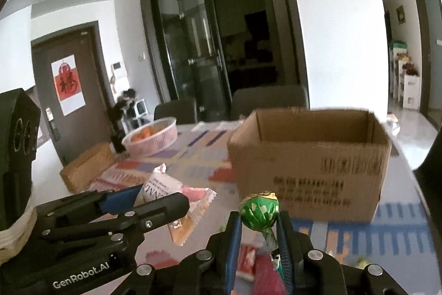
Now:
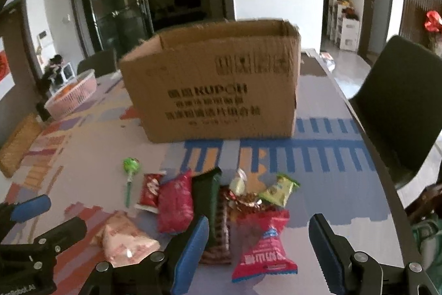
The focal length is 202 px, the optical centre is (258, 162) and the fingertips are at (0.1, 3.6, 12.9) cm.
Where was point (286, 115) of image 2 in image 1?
[371, 207]
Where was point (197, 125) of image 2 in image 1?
[292, 207]
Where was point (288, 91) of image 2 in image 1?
[376, 189]
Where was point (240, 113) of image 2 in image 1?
[333, 203]
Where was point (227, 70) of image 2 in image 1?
[330, 169]
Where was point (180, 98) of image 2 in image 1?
[283, 185]
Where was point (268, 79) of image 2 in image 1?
[361, 179]
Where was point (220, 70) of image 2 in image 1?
[323, 169]
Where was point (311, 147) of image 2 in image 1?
[386, 231]
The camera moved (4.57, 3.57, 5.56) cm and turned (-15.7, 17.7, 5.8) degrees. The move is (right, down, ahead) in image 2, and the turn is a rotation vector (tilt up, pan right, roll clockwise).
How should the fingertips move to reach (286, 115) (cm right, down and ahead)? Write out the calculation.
Match in image 1: (371, 207)
Lens distortion: too large to triangulate
Estimated depth ≈ 26.0 cm
Right of the camera ≈ 3.7 cm
Down from the camera ≈ -6.3 cm
From the fingertips = (right, down, depth) - fingertips = (3.7, -6.3, 26.0) - (0.1, 3.6, 12.9) = (3.6, -9.9, 13.1) cm
Is that point where the fingertips would close? no
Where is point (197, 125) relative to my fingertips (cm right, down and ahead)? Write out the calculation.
Match in image 1: (292, 207)
Lens distortion: too large to triangulate
Estimated depth ≈ 27.4 cm
Right of the camera ≈ -8.8 cm
Down from the camera ≈ -5.4 cm
From the fingertips = (right, down, depth) - fingertips = (-8.8, -5.4, 27.4) - (0.1, 3.6, 12.9) = (-8.9, -9.0, 14.5) cm
Is that point where the fingertips would close? no
